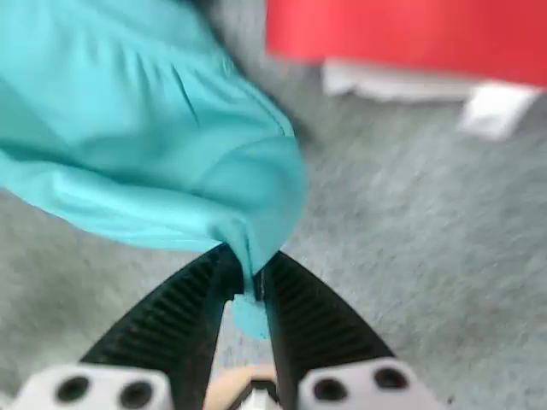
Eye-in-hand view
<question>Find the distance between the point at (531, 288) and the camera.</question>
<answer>8.2 inches</answer>
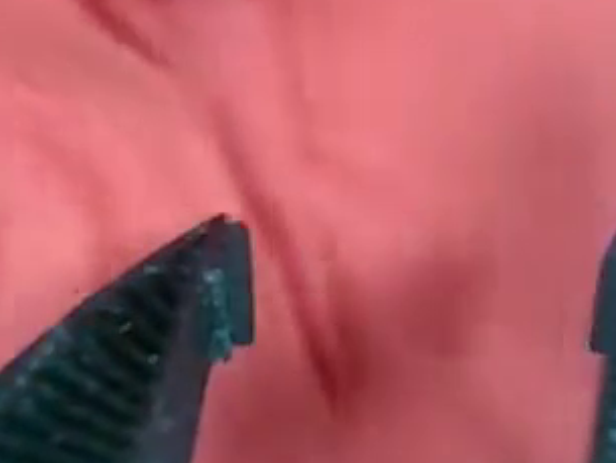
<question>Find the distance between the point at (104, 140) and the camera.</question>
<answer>5.6 inches</answer>
